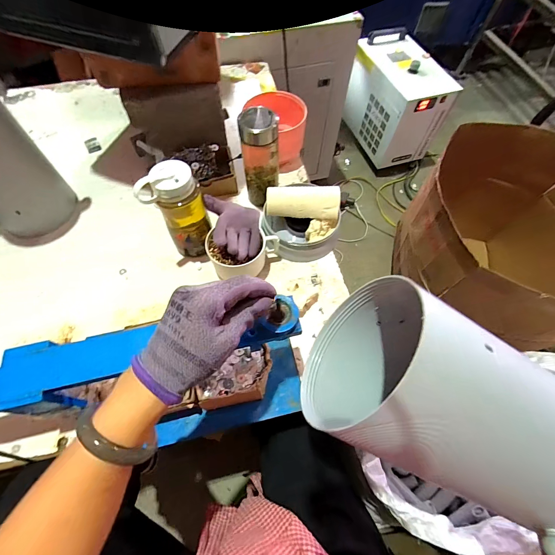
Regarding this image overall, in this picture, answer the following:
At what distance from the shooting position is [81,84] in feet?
2.83

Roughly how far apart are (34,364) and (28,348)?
0.078ft

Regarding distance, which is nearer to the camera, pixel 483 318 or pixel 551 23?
pixel 483 318

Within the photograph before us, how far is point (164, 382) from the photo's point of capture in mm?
238

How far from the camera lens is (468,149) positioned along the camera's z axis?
1.45 metres

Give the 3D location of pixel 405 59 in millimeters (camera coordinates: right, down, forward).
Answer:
(616, -1053, 1421)

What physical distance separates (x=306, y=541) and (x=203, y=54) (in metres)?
0.82

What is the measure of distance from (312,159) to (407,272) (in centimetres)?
69.6

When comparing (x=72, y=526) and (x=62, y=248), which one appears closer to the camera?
(x=72, y=526)

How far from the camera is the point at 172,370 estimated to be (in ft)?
0.78

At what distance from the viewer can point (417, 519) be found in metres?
0.50

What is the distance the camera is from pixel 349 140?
176.3 centimetres

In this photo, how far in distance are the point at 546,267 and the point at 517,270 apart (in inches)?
7.21

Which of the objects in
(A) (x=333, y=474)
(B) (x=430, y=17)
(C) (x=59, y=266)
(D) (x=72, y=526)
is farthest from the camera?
(B) (x=430, y=17)

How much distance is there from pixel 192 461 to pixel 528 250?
162.4 centimetres

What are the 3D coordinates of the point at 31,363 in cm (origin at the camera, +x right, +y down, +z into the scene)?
(-28.3, 9.9, 33.8)

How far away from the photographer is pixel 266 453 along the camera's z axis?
588 millimetres

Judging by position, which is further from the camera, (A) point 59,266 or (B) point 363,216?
(B) point 363,216

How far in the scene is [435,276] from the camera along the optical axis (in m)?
0.93

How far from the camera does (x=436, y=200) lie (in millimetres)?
875

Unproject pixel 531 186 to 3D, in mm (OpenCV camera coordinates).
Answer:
(1047, -376, 1214)

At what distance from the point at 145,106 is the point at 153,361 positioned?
0.53 meters

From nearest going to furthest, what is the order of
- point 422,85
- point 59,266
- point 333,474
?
point 333,474 < point 59,266 < point 422,85
